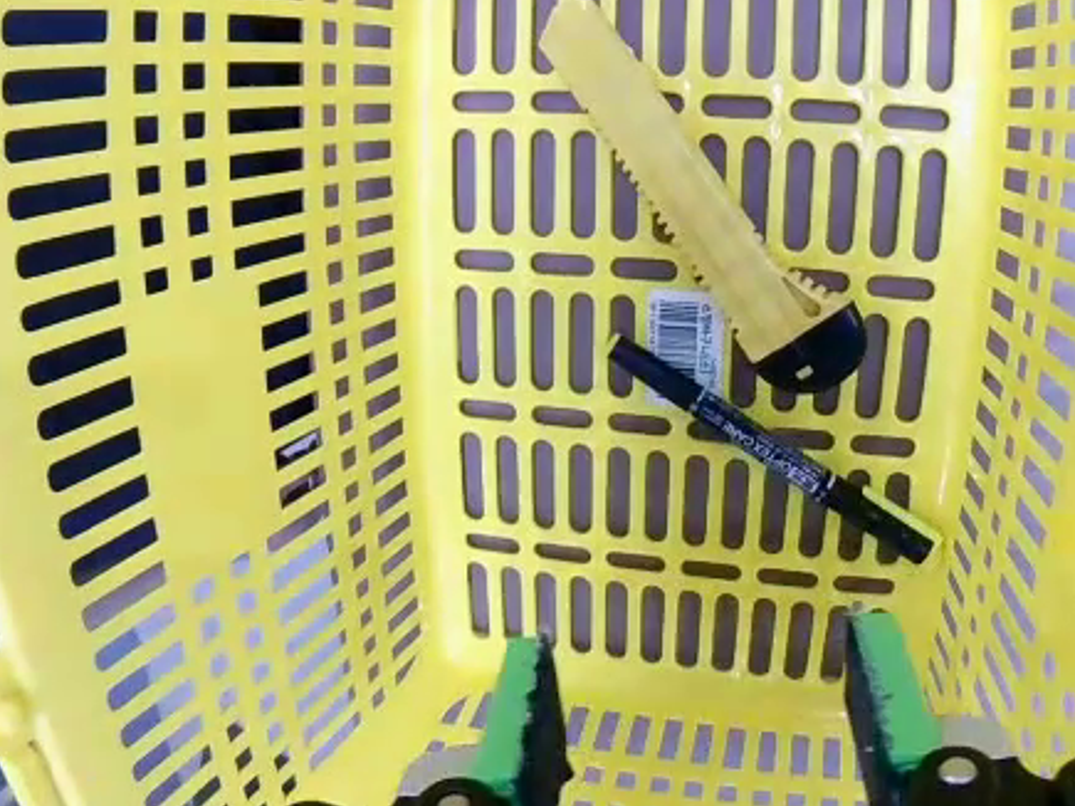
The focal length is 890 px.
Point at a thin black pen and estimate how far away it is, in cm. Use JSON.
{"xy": [769, 451], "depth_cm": 28.9}
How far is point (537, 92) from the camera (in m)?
0.276
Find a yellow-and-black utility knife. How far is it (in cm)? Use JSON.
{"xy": [685, 196], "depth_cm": 26.5}
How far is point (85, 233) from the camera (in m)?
0.166
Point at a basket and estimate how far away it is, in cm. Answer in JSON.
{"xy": [179, 421], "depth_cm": 20.2}
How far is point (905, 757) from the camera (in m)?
0.107
